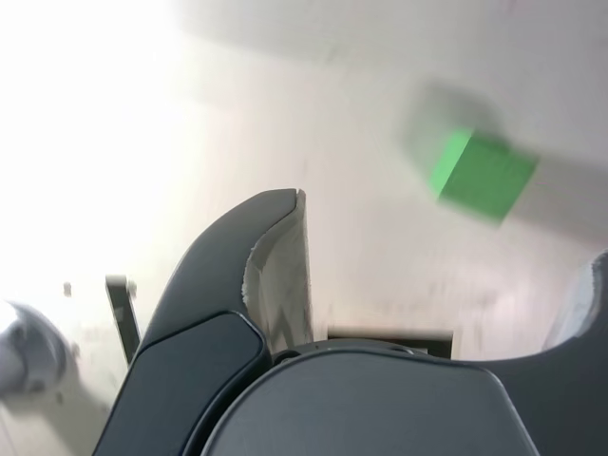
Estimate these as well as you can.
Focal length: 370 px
- camera distance: the point at (165, 278) less than the green cube at (479, 176)? Return a boolean.
- False
- From the camera's point of view, is the point at (229, 138) or the point at (99, 261) farther away?
- The point at (99, 261).
- Looking at this photo, would you say the point at (564, 228) is nearer to the camera than the point at (66, 167)? Return a boolean.
- True
- Let me check the distance from the point at (229, 138) to the green cube at (479, 176). (in m)
- Roughly 0.163 metres.
- Depth of the point at (196, 279) from the viewer, in m?
- Roughly 0.081 metres.
